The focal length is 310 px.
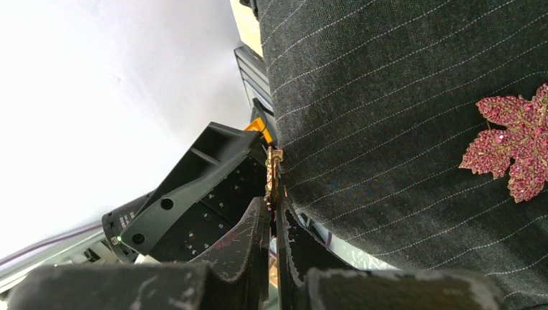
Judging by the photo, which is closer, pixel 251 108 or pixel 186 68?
pixel 186 68

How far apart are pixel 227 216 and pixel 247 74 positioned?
48.8 centimetres

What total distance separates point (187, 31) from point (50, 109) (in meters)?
0.291

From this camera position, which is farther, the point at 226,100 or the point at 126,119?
the point at 226,100

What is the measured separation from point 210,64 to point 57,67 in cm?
27.6

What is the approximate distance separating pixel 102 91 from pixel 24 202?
0.297 m

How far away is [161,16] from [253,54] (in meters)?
0.182

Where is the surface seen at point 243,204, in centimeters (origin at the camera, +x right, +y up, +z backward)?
(-2.3, -3.7, -23.3)

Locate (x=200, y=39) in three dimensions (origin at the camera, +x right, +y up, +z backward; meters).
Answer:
(-0.149, 0.234, -0.631)

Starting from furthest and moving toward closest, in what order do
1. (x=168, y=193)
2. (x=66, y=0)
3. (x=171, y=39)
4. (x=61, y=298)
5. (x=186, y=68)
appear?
(x=186, y=68) → (x=171, y=39) → (x=66, y=0) → (x=168, y=193) → (x=61, y=298)

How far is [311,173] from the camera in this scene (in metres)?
0.176

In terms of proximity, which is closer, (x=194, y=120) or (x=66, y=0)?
(x=66, y=0)

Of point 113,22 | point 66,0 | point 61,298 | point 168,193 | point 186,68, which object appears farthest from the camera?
point 186,68

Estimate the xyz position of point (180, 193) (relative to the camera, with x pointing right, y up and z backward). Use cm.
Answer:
(-5.7, -2.4, -19.3)

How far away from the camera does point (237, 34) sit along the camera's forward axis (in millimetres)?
660

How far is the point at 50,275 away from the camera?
0.108 ft

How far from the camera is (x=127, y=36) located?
569 mm

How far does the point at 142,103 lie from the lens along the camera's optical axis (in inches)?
25.65

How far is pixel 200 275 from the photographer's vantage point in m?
0.033

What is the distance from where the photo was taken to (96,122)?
2.068ft

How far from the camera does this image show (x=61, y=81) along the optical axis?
0.560 m

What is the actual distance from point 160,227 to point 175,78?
50.8cm

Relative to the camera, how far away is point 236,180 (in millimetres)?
232
